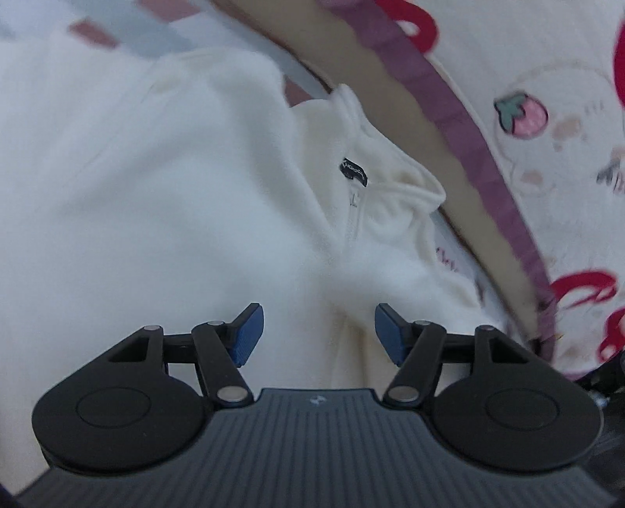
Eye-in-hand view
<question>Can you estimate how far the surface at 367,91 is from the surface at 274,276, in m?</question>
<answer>0.267</answer>
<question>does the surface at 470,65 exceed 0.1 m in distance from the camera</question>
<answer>Yes.</answer>
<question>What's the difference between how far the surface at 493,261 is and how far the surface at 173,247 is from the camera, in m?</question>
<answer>0.314</answer>
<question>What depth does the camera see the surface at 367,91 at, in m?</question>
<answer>0.325</answer>
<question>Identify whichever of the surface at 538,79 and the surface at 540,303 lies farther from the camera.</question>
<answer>surface at 540,303</answer>
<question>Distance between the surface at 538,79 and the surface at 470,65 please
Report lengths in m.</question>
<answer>0.094</answer>
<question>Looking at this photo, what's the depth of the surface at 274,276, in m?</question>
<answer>0.208</answer>
